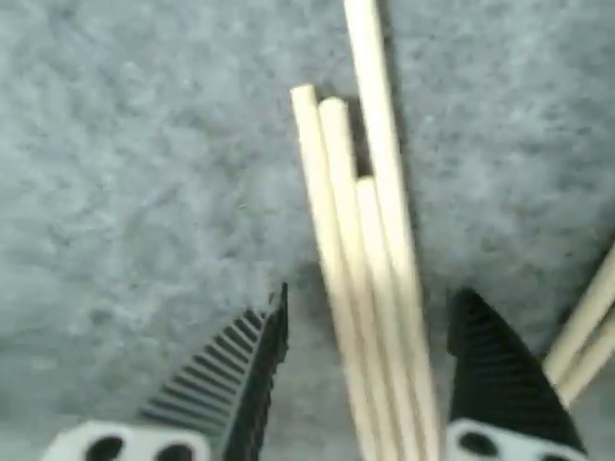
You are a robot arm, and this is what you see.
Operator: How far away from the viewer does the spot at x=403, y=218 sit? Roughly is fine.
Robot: 0.11 m
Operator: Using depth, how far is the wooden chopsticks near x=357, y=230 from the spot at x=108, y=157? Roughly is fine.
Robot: 0.07 m
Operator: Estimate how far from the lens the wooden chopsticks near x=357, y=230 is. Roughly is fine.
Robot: 0.11 m
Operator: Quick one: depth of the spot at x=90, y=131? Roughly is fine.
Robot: 0.11 m
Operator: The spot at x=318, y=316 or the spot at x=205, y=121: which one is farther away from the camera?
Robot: the spot at x=318, y=316
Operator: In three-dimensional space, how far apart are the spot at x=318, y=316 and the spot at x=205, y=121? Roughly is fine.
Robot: 0.07 m
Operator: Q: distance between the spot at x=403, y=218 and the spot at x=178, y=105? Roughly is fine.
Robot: 0.06 m
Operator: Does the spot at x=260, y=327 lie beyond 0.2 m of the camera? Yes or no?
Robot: no
